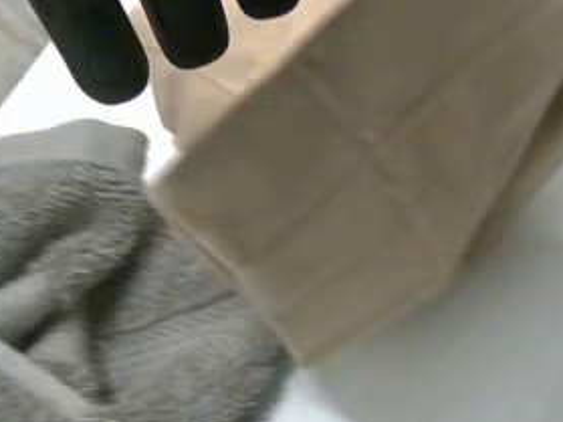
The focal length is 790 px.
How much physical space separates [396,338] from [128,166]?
0.124 m

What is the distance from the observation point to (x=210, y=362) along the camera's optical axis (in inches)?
8.28

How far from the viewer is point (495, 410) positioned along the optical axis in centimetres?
15.9

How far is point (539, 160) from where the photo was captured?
0.597 ft

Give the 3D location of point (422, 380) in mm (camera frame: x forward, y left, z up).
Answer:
(177, -32, -38)

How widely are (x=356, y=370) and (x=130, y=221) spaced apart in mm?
112

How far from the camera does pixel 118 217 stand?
0.272 metres

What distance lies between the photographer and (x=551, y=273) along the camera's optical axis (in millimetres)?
167

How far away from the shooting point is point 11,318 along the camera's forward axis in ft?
0.813

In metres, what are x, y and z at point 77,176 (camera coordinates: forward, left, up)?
(0.267, 0.065, 0.011)

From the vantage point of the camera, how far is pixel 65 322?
25.8 centimetres

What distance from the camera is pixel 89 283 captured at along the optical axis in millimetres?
265

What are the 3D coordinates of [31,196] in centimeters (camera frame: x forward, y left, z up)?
(26.5, 7.9, 0.5)

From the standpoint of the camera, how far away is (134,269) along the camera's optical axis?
0.275 meters

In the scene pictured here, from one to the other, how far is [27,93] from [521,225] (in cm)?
47.3
